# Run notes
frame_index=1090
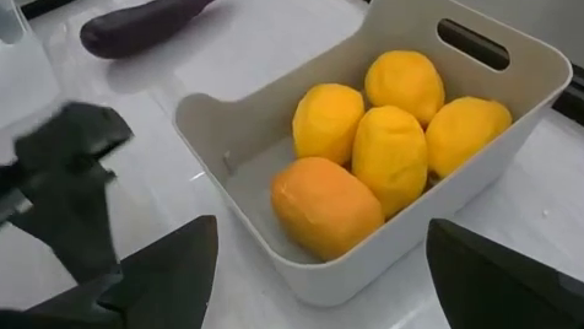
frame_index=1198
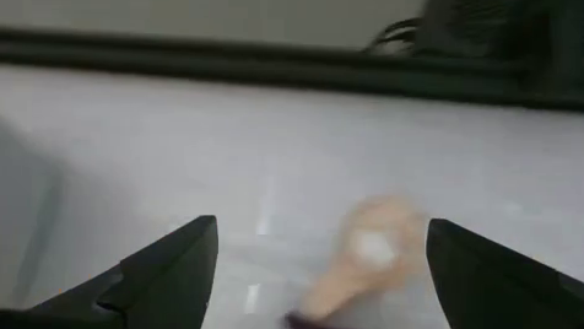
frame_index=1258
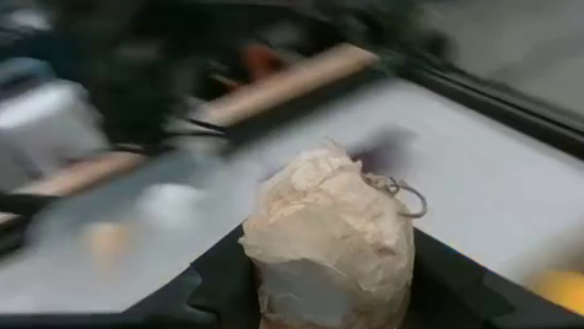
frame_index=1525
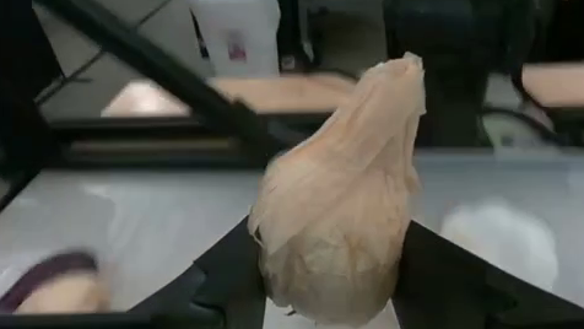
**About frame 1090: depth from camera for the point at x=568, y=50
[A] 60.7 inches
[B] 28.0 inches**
A

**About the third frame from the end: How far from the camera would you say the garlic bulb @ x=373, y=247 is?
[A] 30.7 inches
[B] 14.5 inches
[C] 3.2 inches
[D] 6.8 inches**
D

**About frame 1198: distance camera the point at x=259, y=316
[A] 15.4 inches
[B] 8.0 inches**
B

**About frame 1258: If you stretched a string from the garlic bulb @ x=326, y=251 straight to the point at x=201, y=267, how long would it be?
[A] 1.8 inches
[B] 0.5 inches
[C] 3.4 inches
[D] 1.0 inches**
D

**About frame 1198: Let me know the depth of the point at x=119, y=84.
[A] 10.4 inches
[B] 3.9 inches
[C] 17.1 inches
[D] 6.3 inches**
A

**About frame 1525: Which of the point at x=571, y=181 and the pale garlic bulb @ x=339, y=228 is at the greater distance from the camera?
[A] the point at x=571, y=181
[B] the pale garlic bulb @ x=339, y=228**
A

